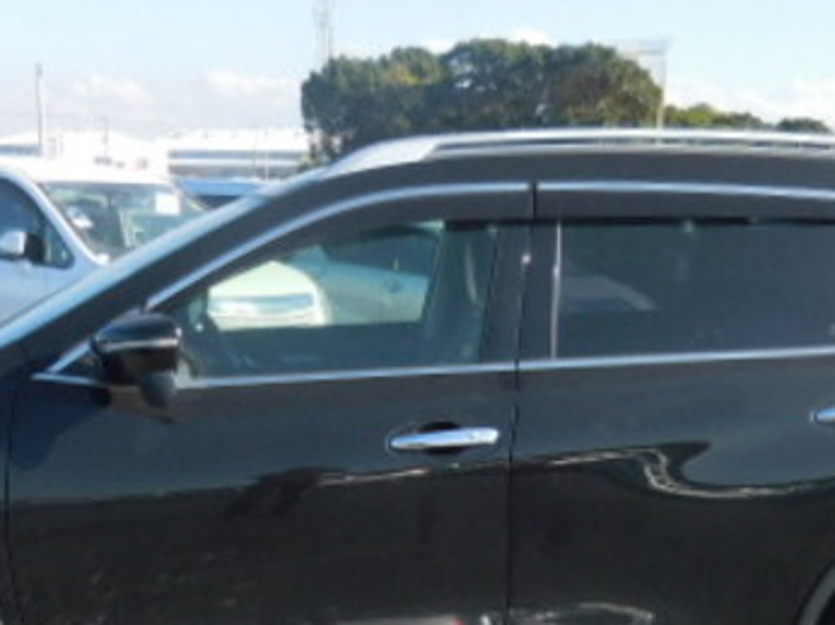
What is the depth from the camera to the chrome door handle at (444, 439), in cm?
315.5
